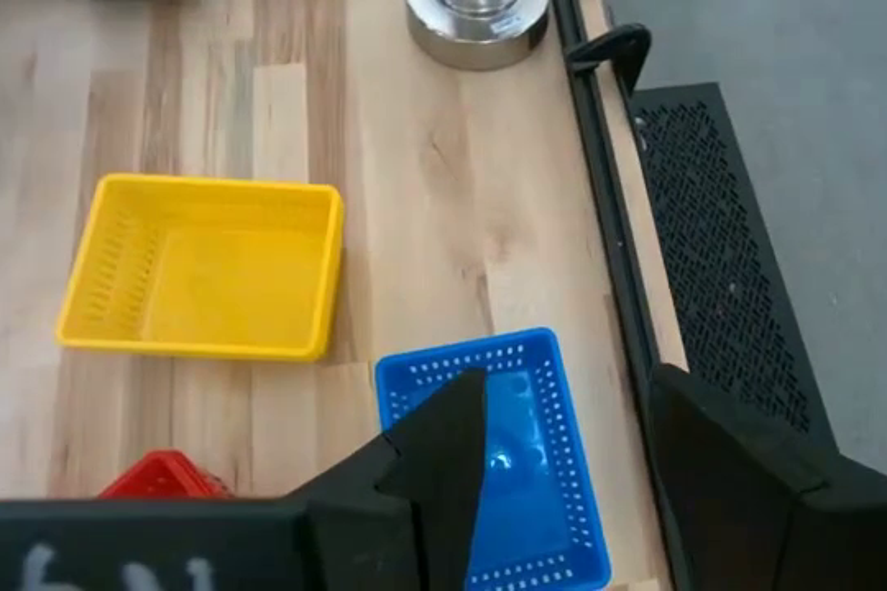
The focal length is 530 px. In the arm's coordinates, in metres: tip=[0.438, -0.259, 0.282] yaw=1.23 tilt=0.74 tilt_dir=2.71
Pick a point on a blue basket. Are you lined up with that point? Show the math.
Blue basket: pixel (537, 547)
Spot straight below the gripper: (494, 472)
Offset right in the image ≈ 0.028 m
Offset up in the image ≈ -0.047 m
Image right, in the arm's axes = (cos(yaw), sin(yaw)) = (cos(1.23), sin(1.23)) = (0.334, 0.942)
Image up, in the arm's axes = (-sin(yaw), cos(yaw)) = (-0.942, 0.334)
Move = offset right · image right + offset up · image up = 0.028 · (0.334, 0.942) + (-0.047) · (-0.942, 0.334) = (0.054, 0.011) m
Goal = tip + move = (0.438, -0.259) + (0.054, 0.011) = (0.492, -0.248) m
Distance to move = √(0.054² + 0.011²) = 0.055 m
Lined up (within 0.02 m)? 0.055 ≥ 0.02, so no
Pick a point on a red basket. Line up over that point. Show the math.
Red basket: pixel (166, 476)
Spot straight below the gripper: (494, 472)
Offset right in the image ≈ -0.194 m
Offset up in the image ≈ -0.008 m
Image right, in the arm's axes = (cos(yaw), sin(yaw)) = (cos(1.23), sin(1.23)) = (0.334, 0.942)
Image up, in the arm's axes = (-sin(yaw), cos(yaw)) = (-0.942, 0.334)
Move = offset right · image right + offset up · image up = -0.194 · (0.334, 0.942) + (-0.008) · (-0.942, 0.334) = (-0.057, -0.185) m
Goal = tip + move = (0.438, -0.259) + (-0.057, -0.185) = (0.381, -0.444) m
Distance to move = √((-0.057)² + (-0.185)²) = 0.194 m
Lined up before the move (within 0.02 m)? 0.194 ≥ 0.02, so no
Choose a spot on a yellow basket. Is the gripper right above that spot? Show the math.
Yellow basket: pixel (202, 281)
Spot straight below the gripper: (494, 472)
Offset right in the image ≈ -0.218 m
Offset up in the image ≈ 0.131 m
Image right, in the arm's axes = (cos(yaw), sin(yaw)) = (cos(1.23), sin(1.23)) = (0.334, 0.942)
Image up, in the arm's axes = (-sin(yaw), cos(yaw)) = (-0.942, 0.334)
Move = offset right · image right + offset up · image up = -0.218 · (0.334, 0.942) + 0.131 · (-0.942, 0.334) = (-0.196, -0.162) m
Goal = tip + move = (0.438, -0.259) + (-0.196, -0.162) = (0.242, -0.421) m
Distance to move = √((-0.196)² + (-0.162)²) = 0.254 m
Lined up (within 0.02 m)? 0.254 ≥ 0.02, so no
